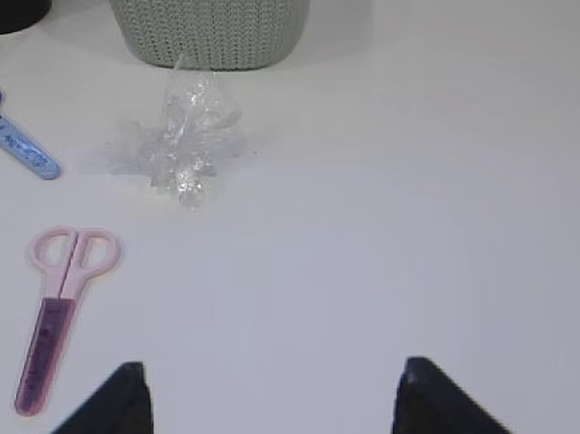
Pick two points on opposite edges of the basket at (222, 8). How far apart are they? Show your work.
Physical size ~ 14.7 cm
Edges: (112, 8), (308, 8)
Size in pixels = 308 - 112 = 196 px
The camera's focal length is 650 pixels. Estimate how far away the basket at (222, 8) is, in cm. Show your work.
Depth = focal length * physical size / size in pixels = 650 * 14.7 / 196 = 48.8 cm
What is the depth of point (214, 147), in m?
0.472
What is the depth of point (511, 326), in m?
0.386
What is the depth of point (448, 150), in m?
0.473
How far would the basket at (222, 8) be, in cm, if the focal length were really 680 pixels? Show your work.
Depth = focal length * physical size / size in pixels = 680 * 14.7 / 196 = 51.0 cm
